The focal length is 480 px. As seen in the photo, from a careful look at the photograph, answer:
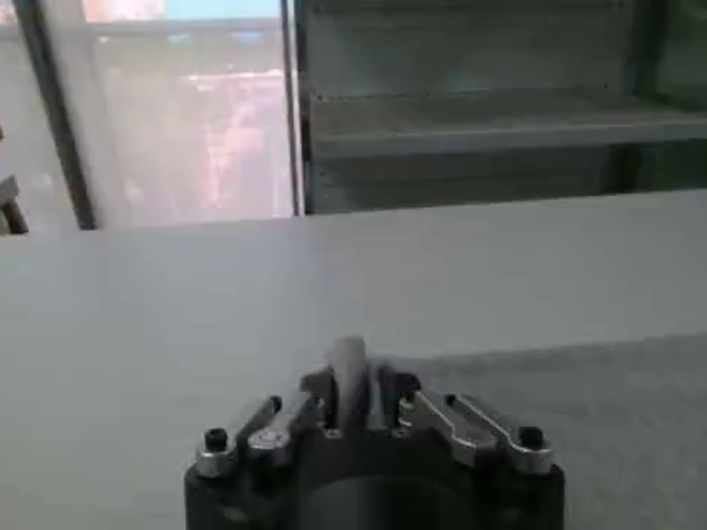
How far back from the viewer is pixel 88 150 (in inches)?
56.26

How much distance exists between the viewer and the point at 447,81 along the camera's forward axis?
1279mm

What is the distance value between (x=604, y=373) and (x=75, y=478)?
0.238 metres

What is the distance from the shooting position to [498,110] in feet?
3.632

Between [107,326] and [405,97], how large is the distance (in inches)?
44.16

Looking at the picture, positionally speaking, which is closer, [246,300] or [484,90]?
[246,300]

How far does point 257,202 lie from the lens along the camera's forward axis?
5.069ft

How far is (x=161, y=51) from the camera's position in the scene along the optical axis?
1324 millimetres

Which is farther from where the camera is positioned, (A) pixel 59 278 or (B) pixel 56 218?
(B) pixel 56 218

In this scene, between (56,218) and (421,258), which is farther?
(56,218)

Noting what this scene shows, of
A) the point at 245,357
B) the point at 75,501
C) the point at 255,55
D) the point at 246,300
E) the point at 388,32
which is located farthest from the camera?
the point at 255,55

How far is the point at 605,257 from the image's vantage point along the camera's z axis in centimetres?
34.0

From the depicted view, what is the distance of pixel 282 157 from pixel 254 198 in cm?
16.4

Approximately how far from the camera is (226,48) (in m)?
1.332

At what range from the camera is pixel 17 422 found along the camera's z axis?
0.195 metres

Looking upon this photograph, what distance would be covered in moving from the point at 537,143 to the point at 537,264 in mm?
736

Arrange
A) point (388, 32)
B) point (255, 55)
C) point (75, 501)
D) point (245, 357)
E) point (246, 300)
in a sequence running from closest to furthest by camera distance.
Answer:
point (75, 501) < point (245, 357) < point (246, 300) < point (388, 32) < point (255, 55)

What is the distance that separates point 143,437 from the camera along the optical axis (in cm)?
19.2

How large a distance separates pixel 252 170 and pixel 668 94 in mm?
1150

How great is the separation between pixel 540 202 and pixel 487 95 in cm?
90.7

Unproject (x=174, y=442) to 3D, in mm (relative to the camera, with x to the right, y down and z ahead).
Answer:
(-74, 73, 190)

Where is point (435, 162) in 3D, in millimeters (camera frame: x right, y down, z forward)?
(227, -287, 1344)

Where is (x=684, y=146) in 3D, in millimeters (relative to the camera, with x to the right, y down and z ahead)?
(794, -285, 1178)
